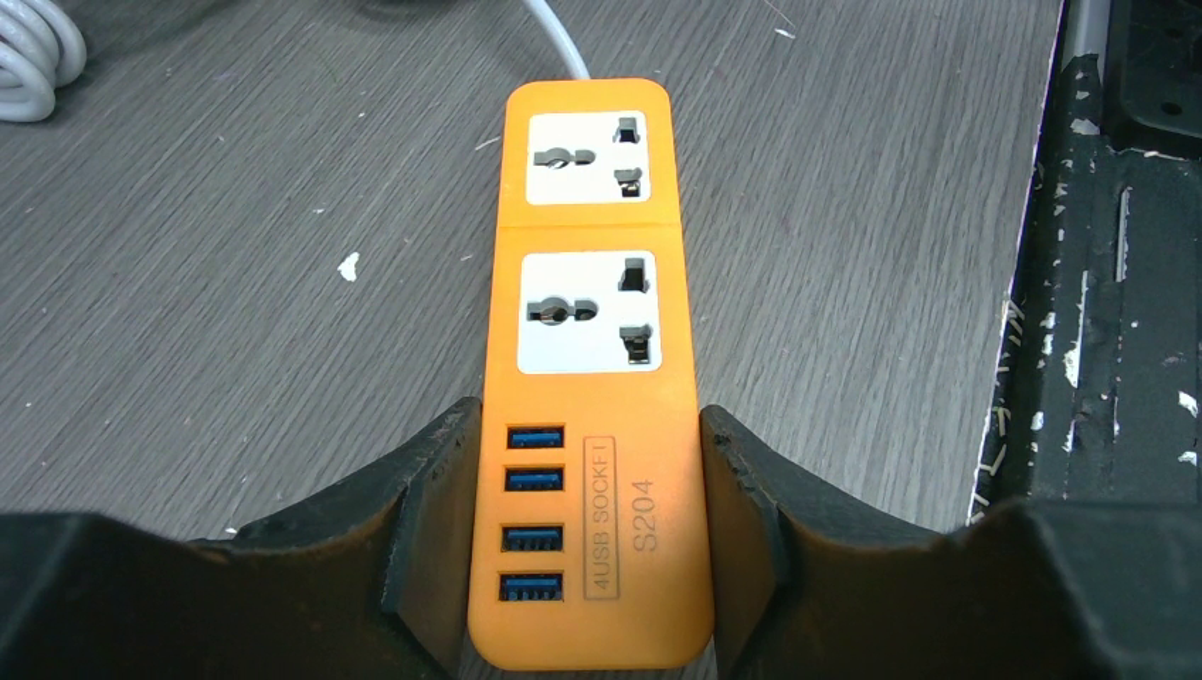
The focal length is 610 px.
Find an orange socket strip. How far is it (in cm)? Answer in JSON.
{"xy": [590, 548], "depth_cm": 12.3}
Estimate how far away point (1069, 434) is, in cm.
16.1
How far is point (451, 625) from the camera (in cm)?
11.0
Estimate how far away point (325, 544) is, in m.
0.06
